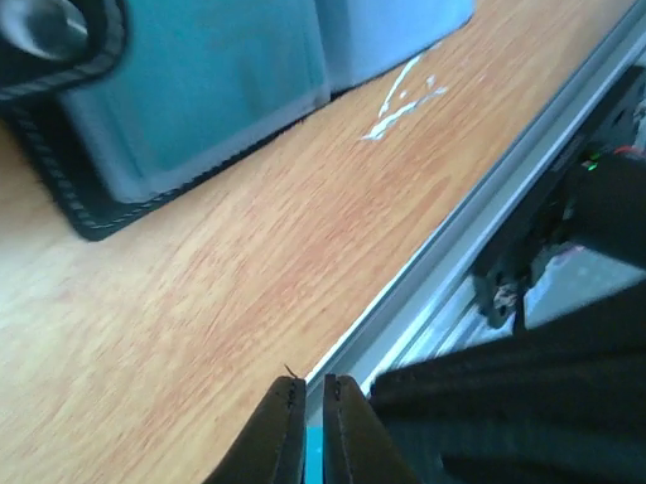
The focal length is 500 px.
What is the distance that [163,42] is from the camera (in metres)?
0.101

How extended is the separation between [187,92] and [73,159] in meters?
0.028

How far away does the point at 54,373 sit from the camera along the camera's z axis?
12.5cm

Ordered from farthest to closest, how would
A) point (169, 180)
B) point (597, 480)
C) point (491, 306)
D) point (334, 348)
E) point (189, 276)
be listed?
point (491, 306), point (334, 348), point (189, 276), point (169, 180), point (597, 480)

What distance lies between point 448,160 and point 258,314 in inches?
4.33

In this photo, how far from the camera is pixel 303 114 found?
0.135 meters

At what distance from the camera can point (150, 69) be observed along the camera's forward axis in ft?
0.333

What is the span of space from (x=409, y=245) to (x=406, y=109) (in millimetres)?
66

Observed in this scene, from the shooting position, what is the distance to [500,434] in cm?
7.9

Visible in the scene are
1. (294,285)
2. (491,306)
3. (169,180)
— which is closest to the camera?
(169,180)

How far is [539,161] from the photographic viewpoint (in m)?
0.289

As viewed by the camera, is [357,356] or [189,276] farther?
[357,356]

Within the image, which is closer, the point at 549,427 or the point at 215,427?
the point at 549,427

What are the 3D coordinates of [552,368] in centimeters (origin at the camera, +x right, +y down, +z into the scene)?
(3.8, 2.1, 8.3)

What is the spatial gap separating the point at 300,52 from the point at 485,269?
186 mm

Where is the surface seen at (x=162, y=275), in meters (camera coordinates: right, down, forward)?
(-0.045, 0.009, 0.136)

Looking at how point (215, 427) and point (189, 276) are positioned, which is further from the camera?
point (215, 427)

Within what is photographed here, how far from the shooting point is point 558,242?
319mm

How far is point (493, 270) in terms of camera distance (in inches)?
10.77

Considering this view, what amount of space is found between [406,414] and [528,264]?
24.1 cm

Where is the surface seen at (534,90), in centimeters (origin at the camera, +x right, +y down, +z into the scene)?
(10.8, -7.8, 25.1)

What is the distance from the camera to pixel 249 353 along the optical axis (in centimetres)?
17.6
